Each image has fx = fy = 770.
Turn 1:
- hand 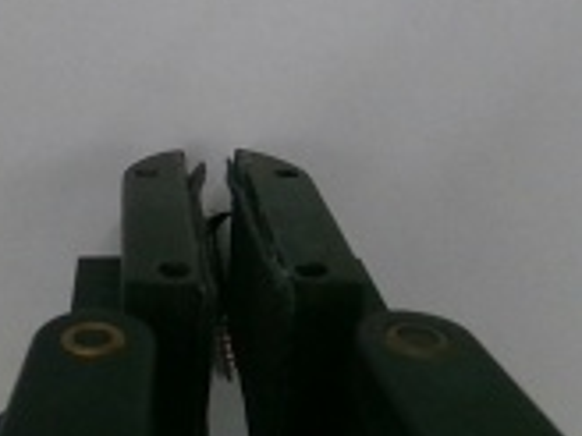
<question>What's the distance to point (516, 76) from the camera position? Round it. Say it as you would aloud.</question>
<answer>twelve centimetres</answer>
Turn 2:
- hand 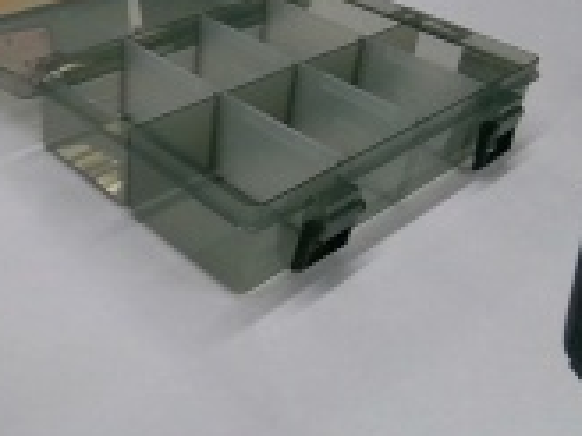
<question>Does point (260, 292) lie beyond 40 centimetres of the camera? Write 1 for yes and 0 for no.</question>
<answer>0</answer>
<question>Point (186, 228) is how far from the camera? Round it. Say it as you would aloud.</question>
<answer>twenty-eight centimetres</answer>
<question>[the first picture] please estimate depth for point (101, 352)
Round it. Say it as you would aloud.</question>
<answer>seven centimetres</answer>
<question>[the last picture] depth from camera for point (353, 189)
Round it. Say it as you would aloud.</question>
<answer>twenty-nine centimetres</answer>
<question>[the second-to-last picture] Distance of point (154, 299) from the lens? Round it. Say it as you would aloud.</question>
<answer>seven centimetres</answer>
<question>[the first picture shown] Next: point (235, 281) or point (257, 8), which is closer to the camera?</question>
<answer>point (235, 281)</answer>
